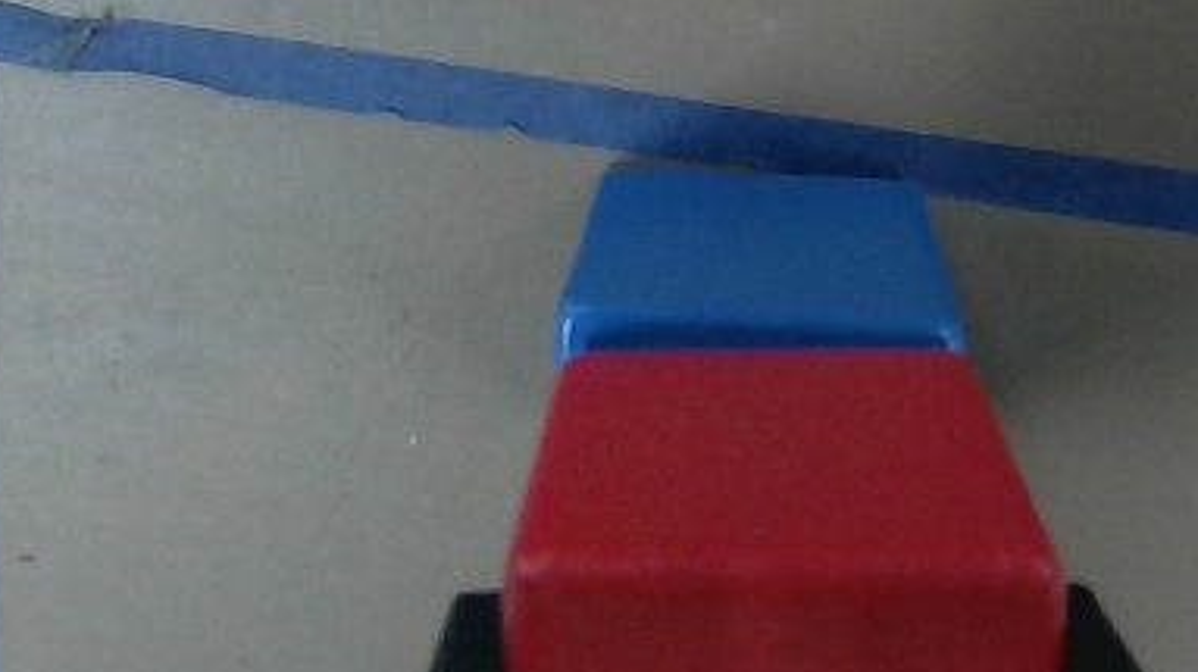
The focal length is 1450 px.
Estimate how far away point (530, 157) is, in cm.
22.1
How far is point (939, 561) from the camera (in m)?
0.126
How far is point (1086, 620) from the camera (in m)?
0.144
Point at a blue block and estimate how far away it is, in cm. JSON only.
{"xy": [692, 254], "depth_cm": 18.9}
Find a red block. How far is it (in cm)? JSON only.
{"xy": [783, 604], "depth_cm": 12.6}
